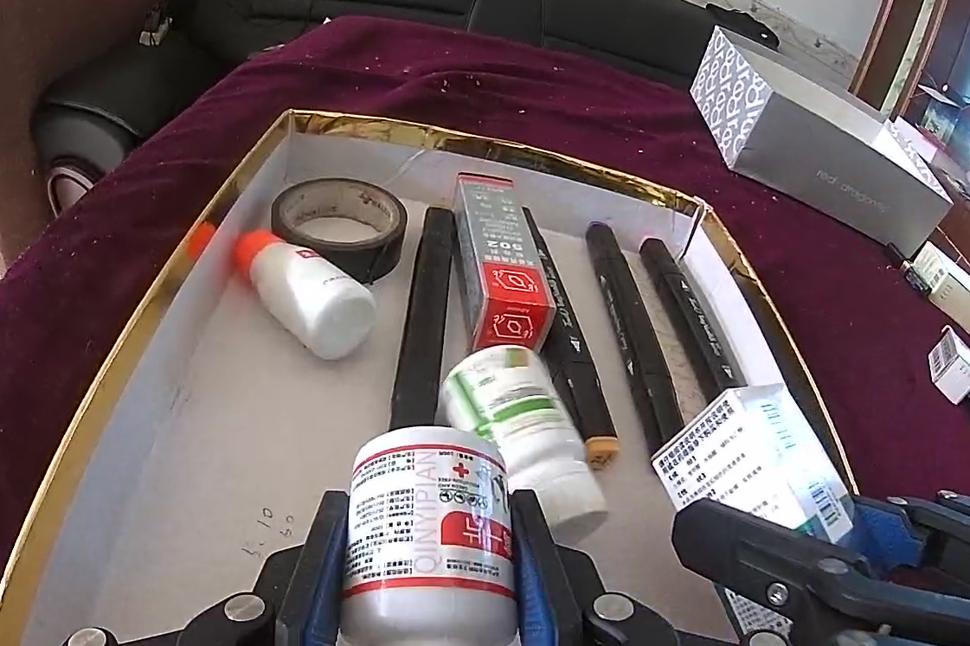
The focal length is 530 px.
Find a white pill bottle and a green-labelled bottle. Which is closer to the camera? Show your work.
White pill bottle: pixel (428, 551), depth ≈ 8.7 cm
Green-labelled bottle: pixel (526, 429), depth ≈ 14.0 cm
Compare the depths: 8.7 < 14.0
Closer: white pill bottle
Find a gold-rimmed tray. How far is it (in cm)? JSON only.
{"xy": [100, 393], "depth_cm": 11.2}
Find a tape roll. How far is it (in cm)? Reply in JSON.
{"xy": [337, 226], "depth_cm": 22.6}
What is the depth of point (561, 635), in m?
0.072
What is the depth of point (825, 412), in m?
0.153
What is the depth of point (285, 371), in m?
0.173
